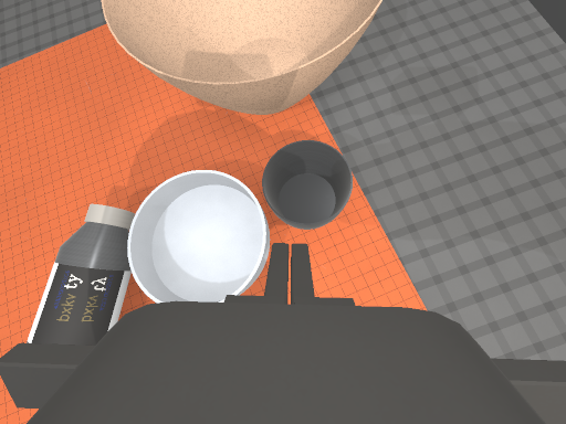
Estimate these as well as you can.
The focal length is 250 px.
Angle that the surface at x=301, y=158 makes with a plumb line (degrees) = 7
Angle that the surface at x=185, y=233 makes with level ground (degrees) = 0
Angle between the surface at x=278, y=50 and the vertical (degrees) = 90
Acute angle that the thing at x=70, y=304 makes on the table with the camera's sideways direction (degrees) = 82
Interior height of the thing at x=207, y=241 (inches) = 1
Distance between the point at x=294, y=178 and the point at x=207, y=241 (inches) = 3
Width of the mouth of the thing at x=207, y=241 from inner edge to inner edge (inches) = 4
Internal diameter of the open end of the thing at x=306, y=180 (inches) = 2
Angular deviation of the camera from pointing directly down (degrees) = 15
